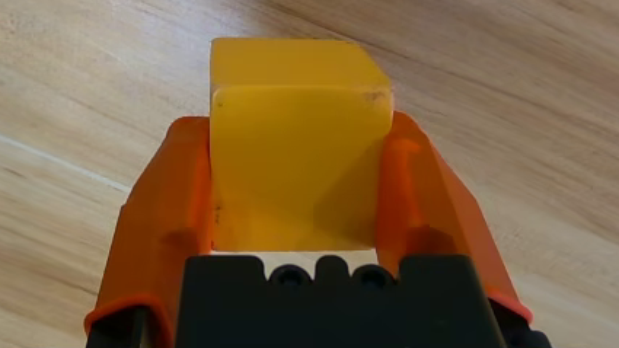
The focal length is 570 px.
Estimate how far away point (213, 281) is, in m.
0.078
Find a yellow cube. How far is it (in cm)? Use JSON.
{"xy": [300, 105], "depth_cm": 12.2}
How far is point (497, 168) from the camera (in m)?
0.225
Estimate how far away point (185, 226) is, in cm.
10.2
